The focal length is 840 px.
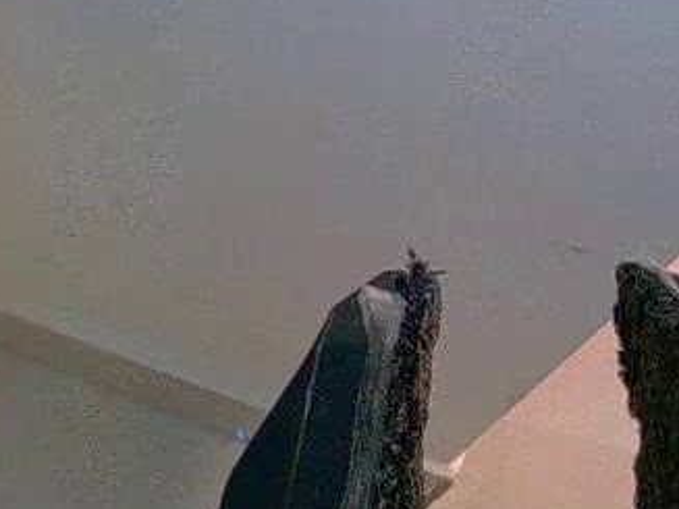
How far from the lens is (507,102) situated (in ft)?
1.002

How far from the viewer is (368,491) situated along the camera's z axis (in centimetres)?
7.5

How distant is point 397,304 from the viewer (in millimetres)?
97

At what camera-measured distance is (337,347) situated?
88mm

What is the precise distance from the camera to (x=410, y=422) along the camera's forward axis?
0.282ft

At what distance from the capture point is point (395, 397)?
8.5cm

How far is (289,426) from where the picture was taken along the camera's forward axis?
0.080 m

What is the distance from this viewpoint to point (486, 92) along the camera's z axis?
305 mm
